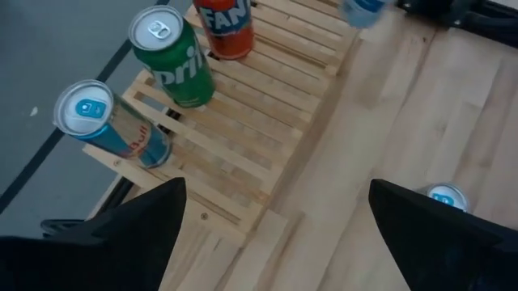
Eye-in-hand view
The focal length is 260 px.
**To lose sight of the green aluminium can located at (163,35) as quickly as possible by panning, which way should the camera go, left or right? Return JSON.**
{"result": "right"}

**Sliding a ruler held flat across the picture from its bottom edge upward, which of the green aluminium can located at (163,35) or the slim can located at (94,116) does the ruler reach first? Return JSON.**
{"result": "the slim can"}

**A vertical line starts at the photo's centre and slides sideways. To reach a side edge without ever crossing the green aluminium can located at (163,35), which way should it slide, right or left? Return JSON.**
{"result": "right"}

